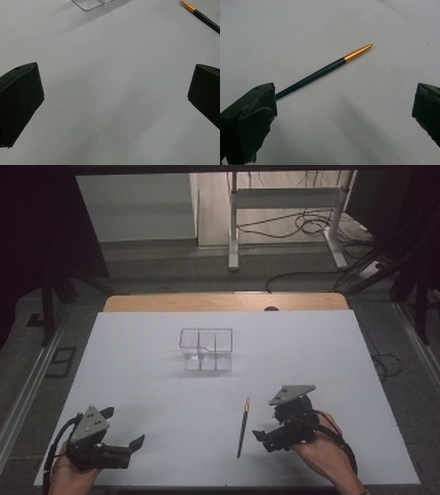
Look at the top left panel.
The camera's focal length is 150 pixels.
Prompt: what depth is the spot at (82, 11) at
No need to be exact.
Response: 28 centimeters

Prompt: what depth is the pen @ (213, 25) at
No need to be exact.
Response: 25 centimeters

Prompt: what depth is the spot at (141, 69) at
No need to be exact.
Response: 20 centimeters

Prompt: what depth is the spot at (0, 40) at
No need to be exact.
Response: 23 centimeters

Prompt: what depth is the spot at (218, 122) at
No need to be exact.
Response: 7 centimeters

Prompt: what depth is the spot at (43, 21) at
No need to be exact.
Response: 26 centimeters

